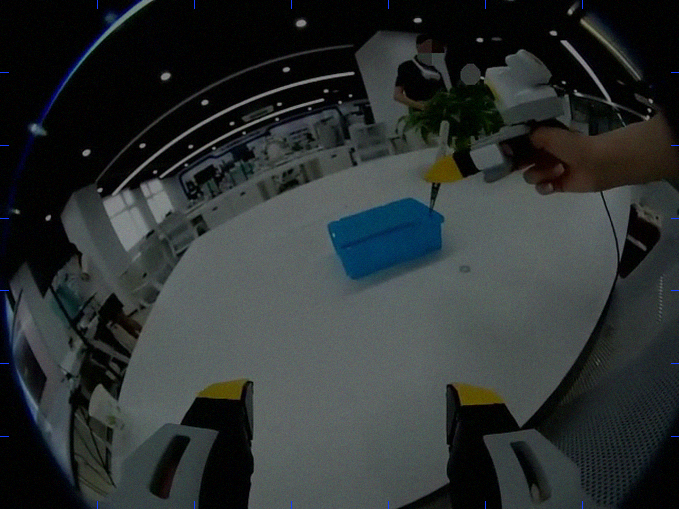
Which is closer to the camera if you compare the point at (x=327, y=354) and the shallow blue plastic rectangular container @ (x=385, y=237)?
point at (x=327, y=354)
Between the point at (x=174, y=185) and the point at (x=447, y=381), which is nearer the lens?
point at (x=447, y=381)
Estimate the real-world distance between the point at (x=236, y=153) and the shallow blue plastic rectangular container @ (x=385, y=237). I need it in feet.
18.1
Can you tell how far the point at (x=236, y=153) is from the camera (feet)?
13.6
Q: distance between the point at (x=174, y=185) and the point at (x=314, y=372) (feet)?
20.3
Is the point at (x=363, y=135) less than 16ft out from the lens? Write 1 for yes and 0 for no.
1
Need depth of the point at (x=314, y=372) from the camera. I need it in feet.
0.7
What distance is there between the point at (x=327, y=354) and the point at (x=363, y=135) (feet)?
9.4
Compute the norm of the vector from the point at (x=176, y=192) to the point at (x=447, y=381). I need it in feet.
20.6
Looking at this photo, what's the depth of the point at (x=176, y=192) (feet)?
13.2
